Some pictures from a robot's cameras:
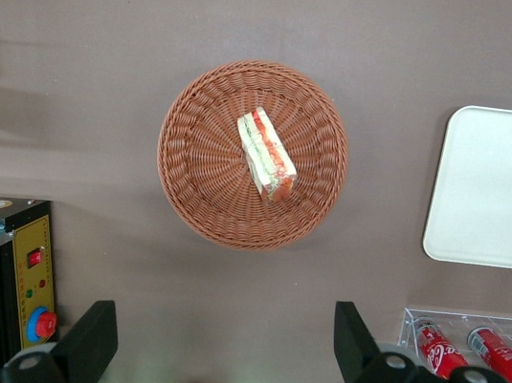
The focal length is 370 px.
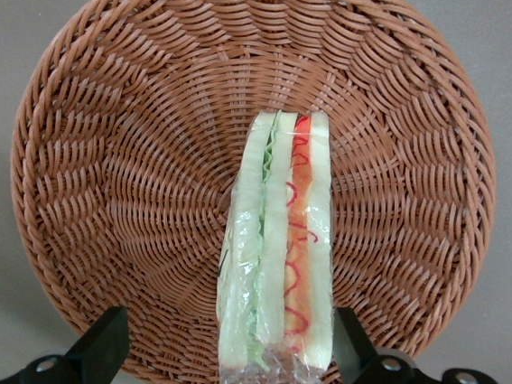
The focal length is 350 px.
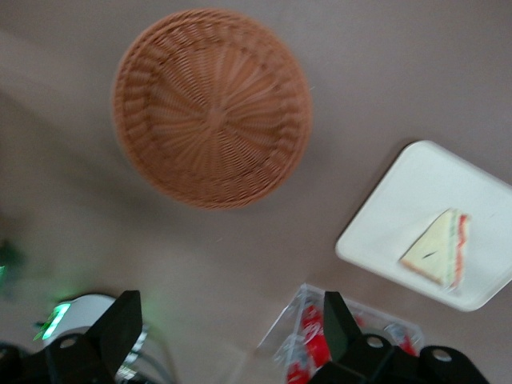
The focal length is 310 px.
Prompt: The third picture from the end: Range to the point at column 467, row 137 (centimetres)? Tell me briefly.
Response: Depth: 60.3 centimetres.

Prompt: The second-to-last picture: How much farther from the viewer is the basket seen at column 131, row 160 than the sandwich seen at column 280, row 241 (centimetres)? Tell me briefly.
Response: Looks like 9.0 centimetres.

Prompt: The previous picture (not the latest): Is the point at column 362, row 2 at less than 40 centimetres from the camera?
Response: yes

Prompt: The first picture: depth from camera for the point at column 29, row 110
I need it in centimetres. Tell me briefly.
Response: Its depth is about 62.1 centimetres.

